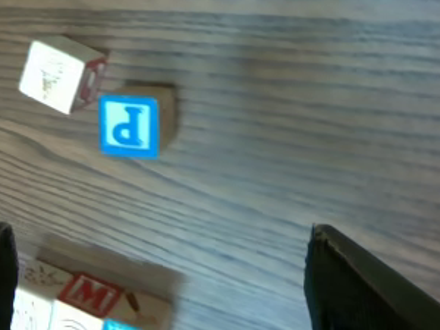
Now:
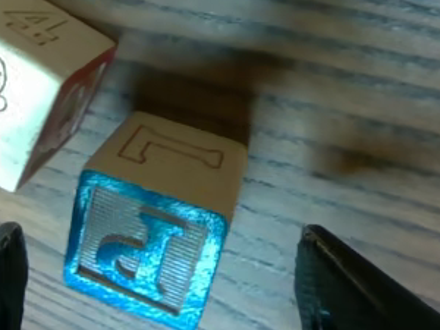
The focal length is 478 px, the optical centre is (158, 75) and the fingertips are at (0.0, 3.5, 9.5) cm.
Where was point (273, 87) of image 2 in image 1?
[174, 65]
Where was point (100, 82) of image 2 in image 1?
[103, 73]
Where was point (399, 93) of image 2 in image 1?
[221, 60]
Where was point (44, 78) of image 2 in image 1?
[78, 62]
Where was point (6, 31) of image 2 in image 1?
[62, 49]
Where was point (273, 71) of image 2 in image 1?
[173, 59]
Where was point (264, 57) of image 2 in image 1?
[169, 53]
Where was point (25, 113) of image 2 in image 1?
[71, 78]
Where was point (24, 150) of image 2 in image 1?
[72, 94]
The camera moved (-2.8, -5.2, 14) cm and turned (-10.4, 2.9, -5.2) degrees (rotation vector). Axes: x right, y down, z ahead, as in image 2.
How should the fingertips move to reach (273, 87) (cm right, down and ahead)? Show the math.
Same point in image 1: (174, 65)
Lens distortion: small
Without the rotation = (174, 65) rotated by (10.4, -2.9, 5.2) degrees = (155, -23)
Shift in x = 155 - 273 = -118 px
Pixels from centre = 155 - 158 = -3 px
Depth = (focal length · move right - pixels from centre · move ahead) / shift = (478 · (-2.8) - (-3) · 14) / (-118) = (-1338.4 - (-42)) / (-118) = -1296.4 / (-118) = 11.0 cm
Right of the camera = (x - centre x) · depth / focal length = (273 - 158) · 11.0 / 478 = 2.6 cm
Down from the camera = (y - centre y) · depth / focal length = (87 - 75) · 11.0 / 478 = 0.3 cm
From the fingertips = (right, down, depth) - fingertips = (2.6, 0.3, 11.0) - (0.0, 3.5, 9.5) = (2.6, -3.2, 1.5) cm
If I closed now, would that point be between the fingertips? no
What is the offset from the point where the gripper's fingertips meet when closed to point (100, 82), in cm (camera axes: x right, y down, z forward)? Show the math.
Same point in image 1: (103, 73)
Lens distortion: small
Without the rotation = (103, 73) rotated by (10.4, -2.9, 5.2) degrees = (81, -21)
Shift in y = -21 - 82 = -103 px
Pixels from centre = -21 - 75 = -96 px
Depth = (focal length · move down - pixels from centre · move ahead) / shift = (478 · (-5.2) - (-96) · 14) / (-103) = (-2485.6 - (-1344)) / (-103) = -1141.6 / (-103) = 11.1 cm
Right of the camera = (x - centre x) · depth / focal length = (100 - 158) · 11.1 / 478 = -1.3 cm
Down from the camera = (y - centre y) · depth / focal length = (82 - 75) · 11.1 / 478 = 0.2 cm
From the fingertips = (right, down, depth) - fingertips = (-1.3, 0.2, 11.1) - (0.0, 3.5, 9.5) = (-1.3, -3.3, 1.6) cm
If I closed now, would that point be between the fingertips? no
